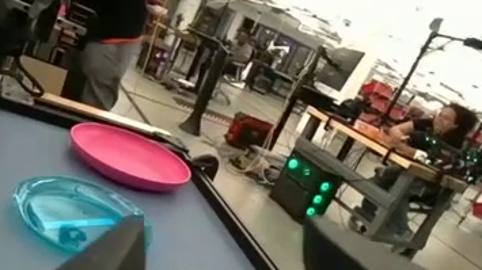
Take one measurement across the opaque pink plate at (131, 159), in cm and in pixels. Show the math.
True size ≈ 18.9 cm
Edge pixels: (71, 135), (186, 181)
Size in the image = √((186 - 71)² + (181 - 135)²) = 124 px
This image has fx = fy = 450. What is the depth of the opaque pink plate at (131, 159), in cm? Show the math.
Distance = focal length · true size / size in the image = 450 · 18.9 / 124 = 68.6 cm
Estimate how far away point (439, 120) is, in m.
3.37
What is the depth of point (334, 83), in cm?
410.9
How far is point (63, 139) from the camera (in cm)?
70.6
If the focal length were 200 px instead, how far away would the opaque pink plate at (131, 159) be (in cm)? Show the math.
Distance = focal length · true size / size in the image = 200 · 18.9 / 124 = 30.5 cm
